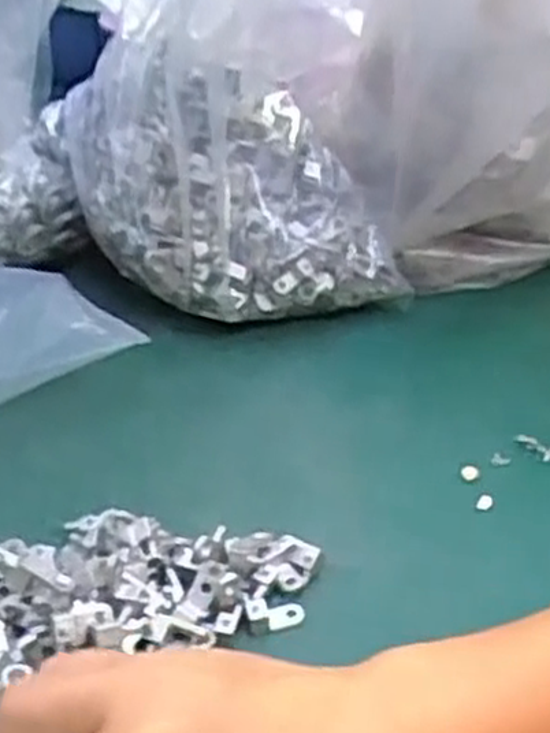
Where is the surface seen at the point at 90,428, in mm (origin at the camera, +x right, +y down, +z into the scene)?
(-88, 30, 490)

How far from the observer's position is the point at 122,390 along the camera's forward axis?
496 millimetres

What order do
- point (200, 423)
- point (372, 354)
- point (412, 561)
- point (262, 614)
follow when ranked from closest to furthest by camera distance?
point (262, 614), point (412, 561), point (200, 423), point (372, 354)

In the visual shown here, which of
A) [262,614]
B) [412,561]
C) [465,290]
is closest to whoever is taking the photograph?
[262,614]

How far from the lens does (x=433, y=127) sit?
1.909ft

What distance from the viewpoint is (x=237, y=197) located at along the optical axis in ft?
1.88

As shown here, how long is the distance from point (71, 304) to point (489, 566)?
0.825ft

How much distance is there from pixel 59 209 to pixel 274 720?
0.41m

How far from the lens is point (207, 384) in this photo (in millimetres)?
523

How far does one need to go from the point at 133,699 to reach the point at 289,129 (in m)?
0.40

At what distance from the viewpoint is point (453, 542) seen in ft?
1.48

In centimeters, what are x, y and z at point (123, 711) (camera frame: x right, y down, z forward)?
(-4.2, 9.7, 27.9)

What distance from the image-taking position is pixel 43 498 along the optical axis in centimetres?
46.7

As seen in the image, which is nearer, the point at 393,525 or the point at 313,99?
the point at 393,525

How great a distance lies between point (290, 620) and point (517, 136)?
32.8 centimetres

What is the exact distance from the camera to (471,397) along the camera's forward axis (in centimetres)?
53.0

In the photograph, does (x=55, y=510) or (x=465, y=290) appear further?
(x=465, y=290)

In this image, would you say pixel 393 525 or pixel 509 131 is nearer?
pixel 393 525

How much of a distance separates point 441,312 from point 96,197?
0.21m

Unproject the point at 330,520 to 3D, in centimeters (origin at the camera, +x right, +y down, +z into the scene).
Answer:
(2.6, 7.1, 45.6)

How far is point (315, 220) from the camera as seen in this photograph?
0.57 metres

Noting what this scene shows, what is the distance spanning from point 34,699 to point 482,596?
20.5 centimetres

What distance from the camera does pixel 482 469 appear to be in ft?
1.57
